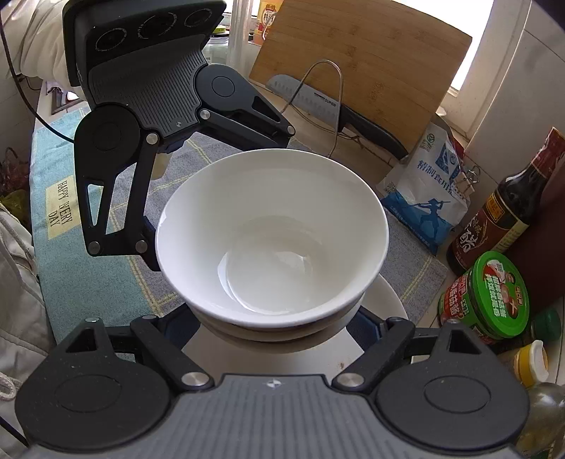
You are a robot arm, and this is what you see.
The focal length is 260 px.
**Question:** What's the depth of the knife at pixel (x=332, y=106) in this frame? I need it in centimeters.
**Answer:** 37.3 centimeters.

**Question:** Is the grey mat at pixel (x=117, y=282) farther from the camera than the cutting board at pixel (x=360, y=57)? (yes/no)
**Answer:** No.

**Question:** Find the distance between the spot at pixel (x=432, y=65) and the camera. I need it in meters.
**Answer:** 0.262 meters.

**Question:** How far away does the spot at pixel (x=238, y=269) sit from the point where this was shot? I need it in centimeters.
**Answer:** 14.8 centimeters.

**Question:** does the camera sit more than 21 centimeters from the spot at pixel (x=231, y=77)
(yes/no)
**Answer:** No.

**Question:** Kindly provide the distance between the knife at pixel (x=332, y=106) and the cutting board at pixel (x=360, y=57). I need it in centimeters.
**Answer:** 10.1 centimeters.

